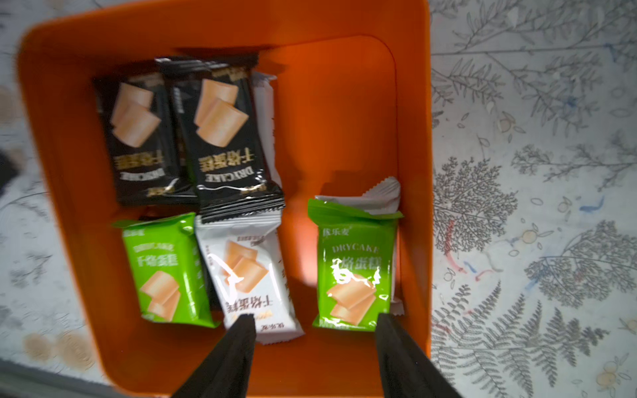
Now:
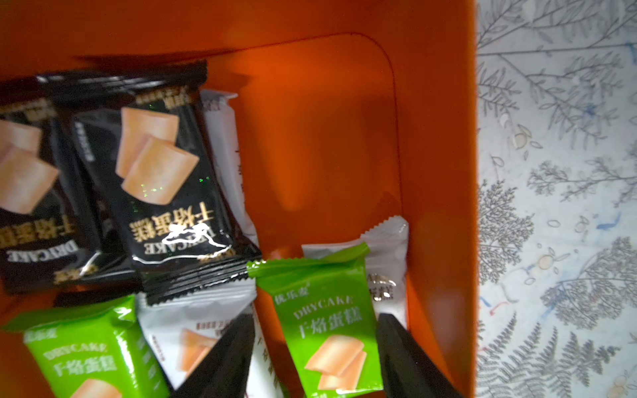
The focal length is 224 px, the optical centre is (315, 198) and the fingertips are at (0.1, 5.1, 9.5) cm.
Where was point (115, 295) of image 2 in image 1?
[182, 212]
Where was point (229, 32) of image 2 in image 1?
[273, 32]
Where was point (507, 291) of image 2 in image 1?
[491, 260]
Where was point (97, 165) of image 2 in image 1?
[184, 116]
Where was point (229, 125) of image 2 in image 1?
[269, 99]
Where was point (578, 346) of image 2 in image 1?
[563, 323]
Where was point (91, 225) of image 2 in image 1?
[173, 159]
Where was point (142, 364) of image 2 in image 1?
[194, 266]
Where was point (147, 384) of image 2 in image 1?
[195, 282]
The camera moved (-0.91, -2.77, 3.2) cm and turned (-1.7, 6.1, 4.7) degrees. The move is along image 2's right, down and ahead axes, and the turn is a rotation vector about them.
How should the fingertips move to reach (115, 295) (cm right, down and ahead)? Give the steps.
In image 1: (182, 212)
Lens distortion: small
With the camera's turn undone = (182, 212) rotated by (1.7, -6.1, -4.7) degrees = (149, 219)
Disparity in y = 219 - 295 = -76 px
Pixels from centre = 219 - 198 = 21 px
Depth = (focal length * move down - pixels from centre * move ahead) / disparity = (224 * (-2.77) - 21 * 3.2) / (-76) = (-620.48 - 67.2) / (-76) = -687.68 / (-76) = 9.0 cm
Right of the camera ≈ -8.1 cm
Down from the camera ≈ 3.6 cm
From the fingertips = (right, down, depth) - fingertips = (-8.1, 3.6, 9.0) - (0.1, 5.1, 9.5) = (-8.2, -1.5, -0.5) cm
Is that point where the fingertips would close? no
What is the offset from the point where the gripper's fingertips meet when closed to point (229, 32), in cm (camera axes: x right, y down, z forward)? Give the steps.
In image 1: (273, 32)
Lens distortion: small, but non-square pixels can throw off triangulation
Depth ≈ 8.8 cm
Right of the camera ≈ -3.4 cm
Down from the camera ≈ -6.1 cm
From the fingertips = (right, down, depth) - fingertips = (-3.4, -6.1, 8.8) - (0.1, 5.1, 9.5) = (-3.5, -11.2, -0.7) cm
Is that point where the fingertips would close? no
